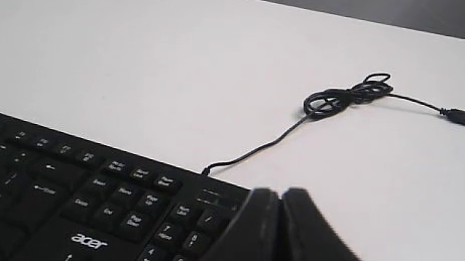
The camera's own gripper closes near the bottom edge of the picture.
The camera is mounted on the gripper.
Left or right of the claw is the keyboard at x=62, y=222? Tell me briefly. Should be left.
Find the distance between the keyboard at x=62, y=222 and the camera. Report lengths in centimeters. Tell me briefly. 30.9 cm or so.
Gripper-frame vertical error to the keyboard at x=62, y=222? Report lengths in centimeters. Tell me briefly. You'd move 9.9 cm down.
